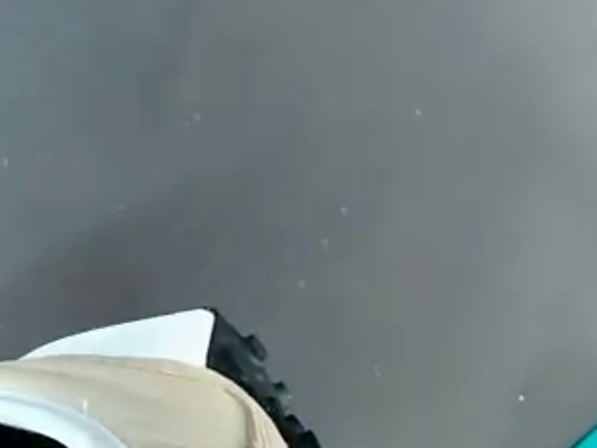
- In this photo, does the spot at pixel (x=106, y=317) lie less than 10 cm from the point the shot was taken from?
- No.
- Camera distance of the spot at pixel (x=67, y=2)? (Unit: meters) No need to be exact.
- Around 0.24 m.
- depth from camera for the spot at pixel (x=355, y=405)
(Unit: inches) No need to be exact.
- Around 10 in.
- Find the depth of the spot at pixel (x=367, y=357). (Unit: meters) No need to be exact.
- Around 0.25 m.
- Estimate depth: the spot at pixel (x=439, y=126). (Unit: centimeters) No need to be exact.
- Around 27 cm.
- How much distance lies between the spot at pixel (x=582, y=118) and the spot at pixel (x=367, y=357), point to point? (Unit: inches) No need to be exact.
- Around 11 in.
